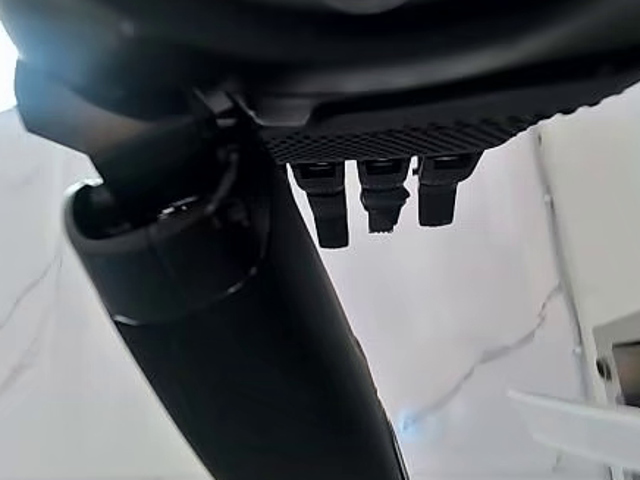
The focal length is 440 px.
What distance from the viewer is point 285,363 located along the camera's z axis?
0.069 m

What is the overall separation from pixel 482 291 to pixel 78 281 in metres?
0.710

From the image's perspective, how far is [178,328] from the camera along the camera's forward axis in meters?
0.064

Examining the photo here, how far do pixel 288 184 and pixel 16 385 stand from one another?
0.978 meters

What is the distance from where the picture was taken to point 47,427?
77.1 cm

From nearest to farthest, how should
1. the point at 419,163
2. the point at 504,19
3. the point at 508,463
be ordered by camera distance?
the point at 504,19 < the point at 419,163 < the point at 508,463

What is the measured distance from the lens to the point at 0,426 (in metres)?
0.811

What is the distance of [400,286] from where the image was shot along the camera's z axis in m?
0.656

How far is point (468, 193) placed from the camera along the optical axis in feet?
2.133

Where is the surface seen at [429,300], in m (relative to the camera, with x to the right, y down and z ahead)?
(0.158, 0.087, 0.635)

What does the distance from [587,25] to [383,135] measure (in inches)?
1.14

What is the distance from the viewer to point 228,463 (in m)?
0.074

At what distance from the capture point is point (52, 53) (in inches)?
2.05

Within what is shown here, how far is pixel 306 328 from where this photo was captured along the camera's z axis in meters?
0.070

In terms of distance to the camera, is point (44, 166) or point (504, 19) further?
point (44, 166)

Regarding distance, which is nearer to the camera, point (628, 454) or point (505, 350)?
point (628, 454)

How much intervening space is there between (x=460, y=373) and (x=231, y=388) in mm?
588

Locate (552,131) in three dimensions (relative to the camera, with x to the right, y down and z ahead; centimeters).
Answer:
(31.9, -14.8, 62.2)

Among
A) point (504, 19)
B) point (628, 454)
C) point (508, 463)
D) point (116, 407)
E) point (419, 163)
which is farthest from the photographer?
point (116, 407)

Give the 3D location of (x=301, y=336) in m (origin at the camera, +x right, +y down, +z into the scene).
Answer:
(-0.003, 0.015, 0.069)

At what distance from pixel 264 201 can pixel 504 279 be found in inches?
23.63

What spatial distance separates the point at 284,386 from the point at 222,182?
0.109 feet

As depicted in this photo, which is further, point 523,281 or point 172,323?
point 523,281
